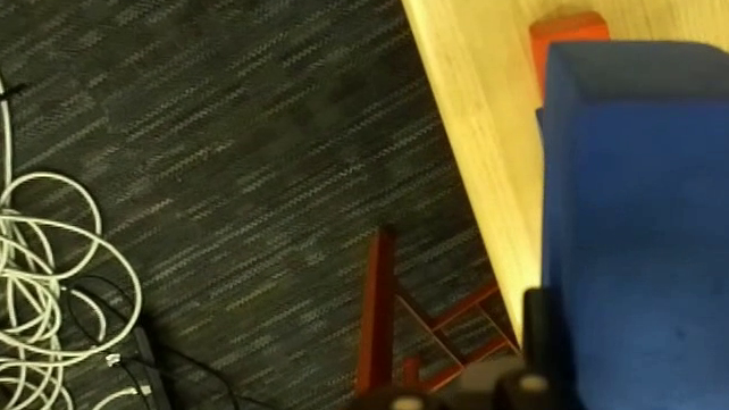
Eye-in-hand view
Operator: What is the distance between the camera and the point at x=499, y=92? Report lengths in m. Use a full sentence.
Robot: Relative to the camera, the point at x=499, y=92 sits at a depth of 0.443m.
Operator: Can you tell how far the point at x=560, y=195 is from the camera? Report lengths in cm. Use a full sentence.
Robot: Relative to the camera, the point at x=560, y=195 sits at a depth of 13.8cm.
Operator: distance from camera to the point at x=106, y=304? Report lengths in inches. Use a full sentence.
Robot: The z-distance from the camera to the point at x=106, y=304 is 64.7in.
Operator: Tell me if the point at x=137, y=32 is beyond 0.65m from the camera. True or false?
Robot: true
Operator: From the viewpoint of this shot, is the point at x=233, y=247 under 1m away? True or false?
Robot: false
